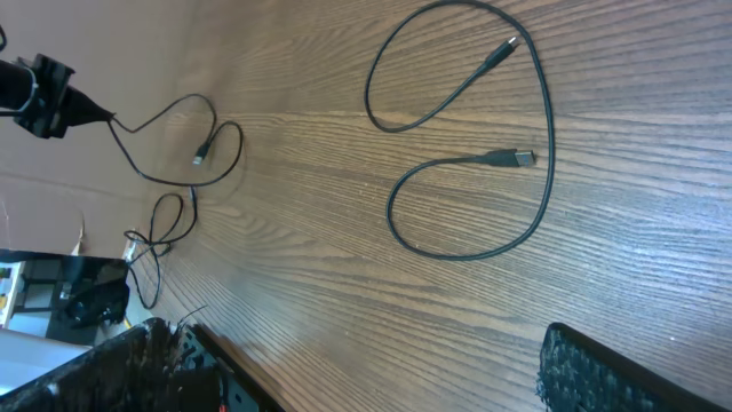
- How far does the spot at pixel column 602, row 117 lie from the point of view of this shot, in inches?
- 10.8 inches
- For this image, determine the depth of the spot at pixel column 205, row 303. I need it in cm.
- 62.1 centimetres
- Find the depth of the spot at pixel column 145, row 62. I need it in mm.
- 866 millimetres
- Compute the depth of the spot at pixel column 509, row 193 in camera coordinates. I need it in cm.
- 31.0 centimetres
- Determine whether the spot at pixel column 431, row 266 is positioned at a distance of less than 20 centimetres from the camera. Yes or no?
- no
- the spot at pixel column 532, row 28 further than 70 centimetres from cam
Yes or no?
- no
